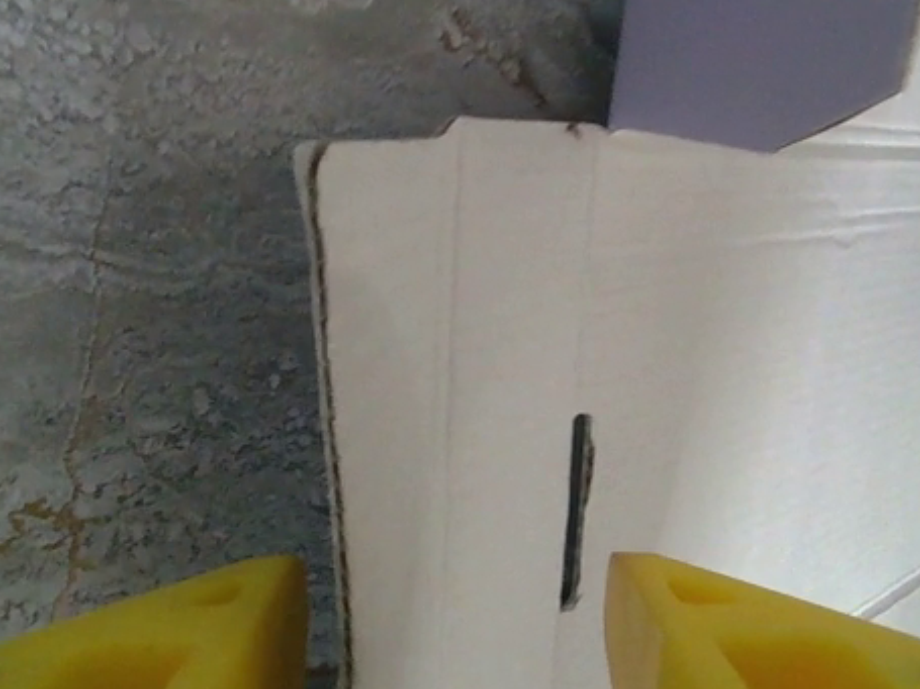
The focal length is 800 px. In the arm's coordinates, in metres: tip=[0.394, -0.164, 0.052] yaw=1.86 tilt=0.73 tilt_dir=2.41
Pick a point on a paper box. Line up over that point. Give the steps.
Paper box: pixel (811, 346)
Spot straight below the gripper: (330, 525)
Gap right in the picture ~ 0.133 m
Gap up in the picture ~ 0.015 m
Picture right, in the arm's axes = (cos(yaw), sin(yaw)) = (cos(1.86), sin(1.86)) = (-0.285, 0.958)
Picture up, in the arm's axes = (-sin(yaw), cos(yaw)) = (-0.958, -0.285)
Move = gap right * picture right + gap up * picture up = 0.133 * (-0.285, 0.958) + 0.015 * (-0.958, -0.285) = (-0.052, 0.123) m
Goal = tip + move = (0.394, -0.164) + (-0.052, 0.123) = (0.342, -0.041) m
Length of the move = sqrt((-0.052)**2 + 0.123**2) = 0.134 m
Lined up before moving (within 0.02 m)? 0.134 >= 0.02, so no
